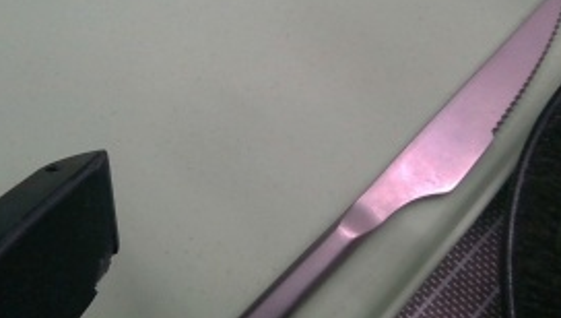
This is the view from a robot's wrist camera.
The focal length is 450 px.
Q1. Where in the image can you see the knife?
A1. (436,151)

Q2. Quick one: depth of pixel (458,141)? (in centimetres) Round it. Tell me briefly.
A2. Roughly 16 cm from the viewpoint.

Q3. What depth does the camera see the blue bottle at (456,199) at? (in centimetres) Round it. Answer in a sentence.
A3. I can't see the blue bottle here.

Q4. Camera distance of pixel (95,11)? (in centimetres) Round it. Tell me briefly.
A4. 20 cm from the camera.

